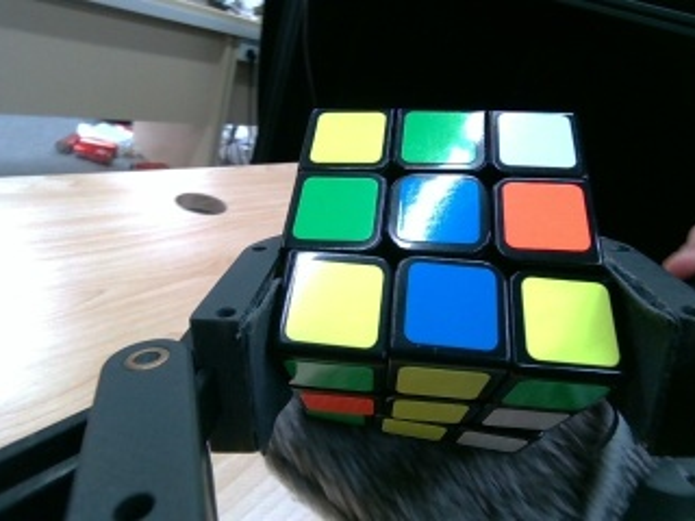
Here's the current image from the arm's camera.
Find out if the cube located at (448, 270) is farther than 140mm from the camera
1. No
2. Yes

1.

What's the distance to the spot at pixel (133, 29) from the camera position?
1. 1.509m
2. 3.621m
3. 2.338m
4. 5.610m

1.

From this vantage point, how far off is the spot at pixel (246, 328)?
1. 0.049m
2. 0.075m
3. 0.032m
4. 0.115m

2.

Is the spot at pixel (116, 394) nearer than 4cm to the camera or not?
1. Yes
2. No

2.

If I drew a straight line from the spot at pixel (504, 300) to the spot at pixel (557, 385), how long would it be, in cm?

1.7cm

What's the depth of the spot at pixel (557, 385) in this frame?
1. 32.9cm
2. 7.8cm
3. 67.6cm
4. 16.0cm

2.

